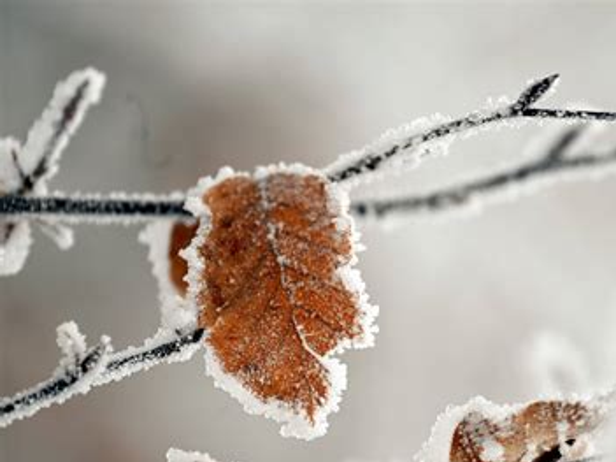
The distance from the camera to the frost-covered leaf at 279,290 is 11.4 inches.
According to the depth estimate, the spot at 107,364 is 10.5 inches from the camera.
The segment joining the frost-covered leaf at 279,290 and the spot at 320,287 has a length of 0.3 inches.
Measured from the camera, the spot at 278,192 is 11.3 inches away.
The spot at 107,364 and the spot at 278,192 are 2.0 inches apart.
